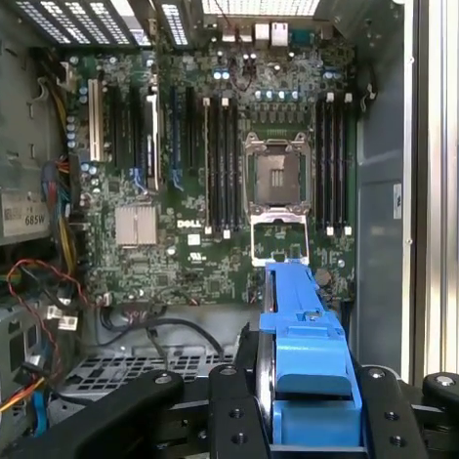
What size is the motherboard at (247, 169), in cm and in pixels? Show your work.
True size ≈ 31.4 cm
Opposite edges: (75, 177), (354, 165)
Size in pixels = √((354 − 75)² + (177 − 165)²) = 279 px
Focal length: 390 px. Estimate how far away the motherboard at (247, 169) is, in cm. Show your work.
Depth = focal length × true size / size in pixels = 390 × 31.4 / 279 = 43.9 cm
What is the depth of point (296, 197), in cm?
44.4
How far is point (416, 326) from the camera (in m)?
0.310
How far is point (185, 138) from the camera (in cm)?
43.2
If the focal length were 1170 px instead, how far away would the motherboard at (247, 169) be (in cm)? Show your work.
Depth = focal length × true size / size in pixels = 1170 × 31.4 / 279 = 131.7 cm
